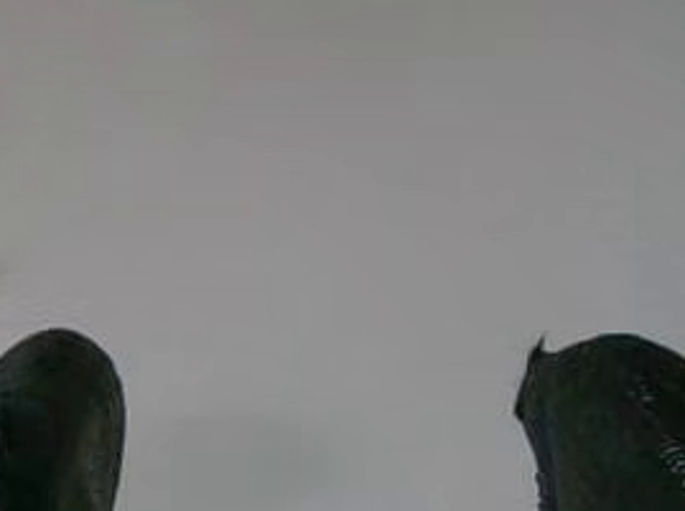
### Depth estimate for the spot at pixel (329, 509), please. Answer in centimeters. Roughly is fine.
about 27 centimeters

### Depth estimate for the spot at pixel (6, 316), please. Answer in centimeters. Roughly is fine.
about 37 centimeters

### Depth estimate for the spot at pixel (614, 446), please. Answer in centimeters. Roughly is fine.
about 8 centimeters

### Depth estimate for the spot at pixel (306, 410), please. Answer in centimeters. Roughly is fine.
about 30 centimeters

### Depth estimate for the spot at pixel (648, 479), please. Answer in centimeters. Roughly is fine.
about 8 centimeters

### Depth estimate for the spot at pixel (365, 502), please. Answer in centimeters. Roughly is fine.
about 27 centimeters

